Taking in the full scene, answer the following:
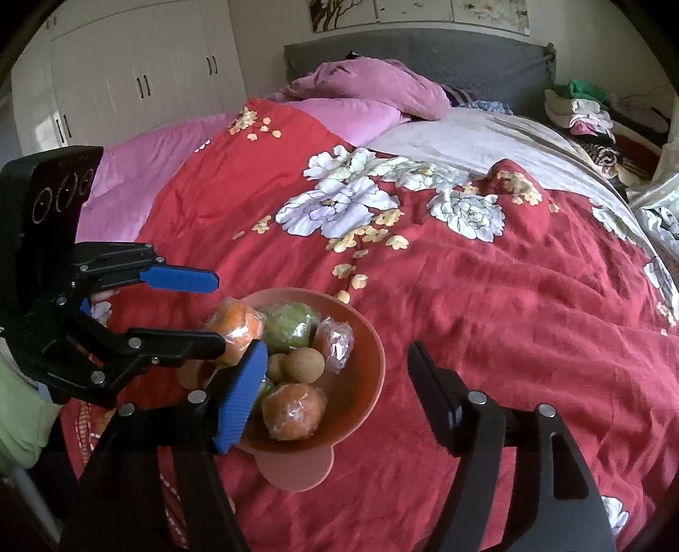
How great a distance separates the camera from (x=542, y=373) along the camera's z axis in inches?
5.05

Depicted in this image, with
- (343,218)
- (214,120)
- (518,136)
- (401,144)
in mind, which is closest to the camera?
(343,218)

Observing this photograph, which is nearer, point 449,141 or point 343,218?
point 343,218

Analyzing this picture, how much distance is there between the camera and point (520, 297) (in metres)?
0.19

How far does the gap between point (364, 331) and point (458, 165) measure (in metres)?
0.44

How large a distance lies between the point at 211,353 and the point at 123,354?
5.1 cm

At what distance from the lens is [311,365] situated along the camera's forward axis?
6.30 inches

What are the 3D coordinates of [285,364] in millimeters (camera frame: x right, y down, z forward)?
(-34, 57, 167)

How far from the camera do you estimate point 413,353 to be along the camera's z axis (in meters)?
0.10

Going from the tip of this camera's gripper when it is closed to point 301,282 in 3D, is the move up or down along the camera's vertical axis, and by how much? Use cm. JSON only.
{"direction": "up", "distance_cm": 3.4}

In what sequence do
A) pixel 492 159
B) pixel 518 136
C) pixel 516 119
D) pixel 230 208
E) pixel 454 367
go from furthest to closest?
pixel 516 119, pixel 518 136, pixel 492 159, pixel 230 208, pixel 454 367

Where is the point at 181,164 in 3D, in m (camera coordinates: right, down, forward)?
(-0.267, -0.198, 0.360)

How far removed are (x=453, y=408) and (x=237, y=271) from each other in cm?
24.8

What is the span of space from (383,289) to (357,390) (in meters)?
0.09

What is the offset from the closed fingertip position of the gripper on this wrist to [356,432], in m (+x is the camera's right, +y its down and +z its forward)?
(0.011, 0.056, 0.010)

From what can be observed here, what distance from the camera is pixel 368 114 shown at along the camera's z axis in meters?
0.60

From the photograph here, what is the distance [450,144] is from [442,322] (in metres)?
0.59

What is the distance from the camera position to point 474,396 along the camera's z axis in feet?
0.23

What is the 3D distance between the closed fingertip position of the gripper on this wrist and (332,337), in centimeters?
4.7

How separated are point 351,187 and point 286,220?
0.11 meters

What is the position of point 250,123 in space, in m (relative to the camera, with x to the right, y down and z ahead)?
(-0.156, -0.283, 0.393)

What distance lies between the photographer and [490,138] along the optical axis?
0.62m

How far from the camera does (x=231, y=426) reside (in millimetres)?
71

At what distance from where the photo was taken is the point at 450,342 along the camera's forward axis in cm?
17.2

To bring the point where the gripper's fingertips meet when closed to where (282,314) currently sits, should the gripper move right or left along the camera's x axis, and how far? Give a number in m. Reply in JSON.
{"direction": "left", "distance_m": 0.040}

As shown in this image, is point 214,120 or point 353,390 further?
point 214,120

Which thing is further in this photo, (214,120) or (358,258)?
(214,120)
